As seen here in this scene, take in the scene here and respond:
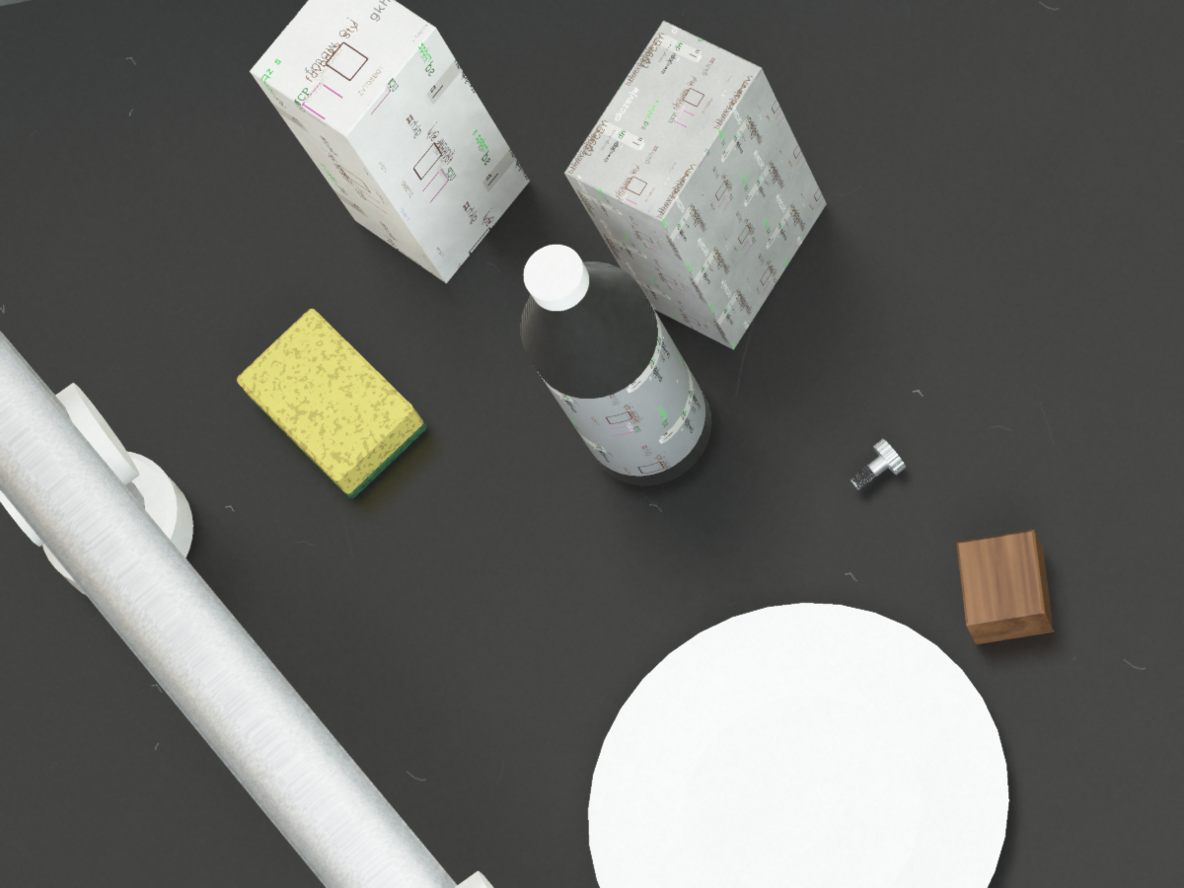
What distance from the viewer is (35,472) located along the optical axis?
2.104 meters

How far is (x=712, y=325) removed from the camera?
7.944 ft

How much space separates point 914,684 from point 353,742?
30.2 centimetres

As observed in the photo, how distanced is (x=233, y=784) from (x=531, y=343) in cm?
30.5

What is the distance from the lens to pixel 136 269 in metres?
2.552

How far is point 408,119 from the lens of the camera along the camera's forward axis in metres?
2.371

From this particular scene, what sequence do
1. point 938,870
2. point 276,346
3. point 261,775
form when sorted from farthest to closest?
point 276,346, point 938,870, point 261,775

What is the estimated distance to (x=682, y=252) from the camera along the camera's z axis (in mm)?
2330

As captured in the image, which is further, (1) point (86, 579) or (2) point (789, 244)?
(2) point (789, 244)

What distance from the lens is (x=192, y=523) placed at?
2.481 meters

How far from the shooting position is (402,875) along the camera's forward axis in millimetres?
2032

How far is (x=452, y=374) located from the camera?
2.480 meters

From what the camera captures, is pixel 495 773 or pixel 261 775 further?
pixel 495 773

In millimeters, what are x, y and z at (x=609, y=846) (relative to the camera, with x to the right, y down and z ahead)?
(9, 205, 2344)

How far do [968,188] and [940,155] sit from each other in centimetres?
2.6

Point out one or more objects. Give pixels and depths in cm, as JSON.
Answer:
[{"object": "box", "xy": [698, 184], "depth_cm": 230.9}, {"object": "bolt", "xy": [879, 465], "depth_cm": 238.5}]

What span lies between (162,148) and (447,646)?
35.5 cm

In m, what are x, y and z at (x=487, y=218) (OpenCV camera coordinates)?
(-0.057, -0.123, 2.497)
